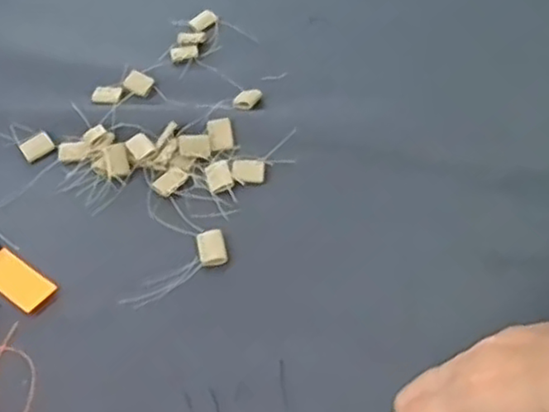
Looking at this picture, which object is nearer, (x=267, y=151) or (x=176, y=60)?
(x=267, y=151)

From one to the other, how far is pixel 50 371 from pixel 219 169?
145 millimetres

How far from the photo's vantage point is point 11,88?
454 millimetres

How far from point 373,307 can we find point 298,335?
0.137 ft

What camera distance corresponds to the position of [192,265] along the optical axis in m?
0.365

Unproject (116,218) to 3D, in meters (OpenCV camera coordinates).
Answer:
(-0.093, 0.007, 0.387)

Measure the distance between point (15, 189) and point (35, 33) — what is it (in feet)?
0.498

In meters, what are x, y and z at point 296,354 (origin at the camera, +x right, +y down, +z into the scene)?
(0.010, 0.071, 0.338)

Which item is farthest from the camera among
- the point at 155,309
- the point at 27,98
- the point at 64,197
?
the point at 27,98

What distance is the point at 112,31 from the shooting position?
0.491m

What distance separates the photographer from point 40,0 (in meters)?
0.519

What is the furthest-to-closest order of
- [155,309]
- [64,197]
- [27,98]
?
1. [27,98]
2. [64,197]
3. [155,309]

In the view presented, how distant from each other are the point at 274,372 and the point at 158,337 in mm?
62

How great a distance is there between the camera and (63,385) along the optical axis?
0.335 meters

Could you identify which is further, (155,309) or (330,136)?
(330,136)

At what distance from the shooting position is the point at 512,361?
0.836ft

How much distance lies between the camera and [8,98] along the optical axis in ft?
1.473

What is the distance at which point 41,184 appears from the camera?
40.8 centimetres

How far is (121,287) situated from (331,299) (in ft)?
0.369

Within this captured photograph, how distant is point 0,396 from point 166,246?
110 millimetres

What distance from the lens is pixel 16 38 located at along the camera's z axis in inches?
19.18

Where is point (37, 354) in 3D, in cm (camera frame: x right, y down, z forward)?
(-12.2, 7.5, 34.4)

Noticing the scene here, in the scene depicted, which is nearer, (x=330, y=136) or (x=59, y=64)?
(x=330, y=136)
